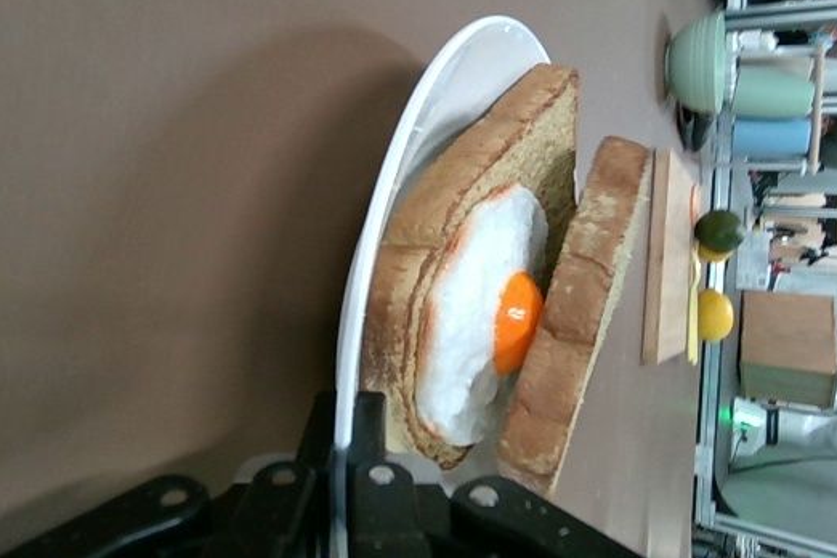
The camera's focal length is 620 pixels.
Input: Depth reading at the wooden board at (672, 265)? No need to be exact.
Output: roughly 76 cm
Input: how long is the egg at (483, 307)
No need to be exact.
Output: roughly 9 cm
